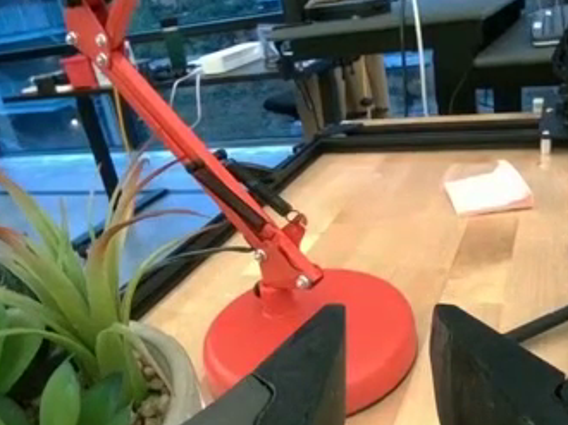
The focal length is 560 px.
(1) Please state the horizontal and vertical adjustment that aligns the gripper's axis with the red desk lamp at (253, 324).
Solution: left by 6.7 centimetres / down by 13.7 centimetres
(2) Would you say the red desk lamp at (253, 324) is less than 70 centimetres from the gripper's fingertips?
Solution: yes
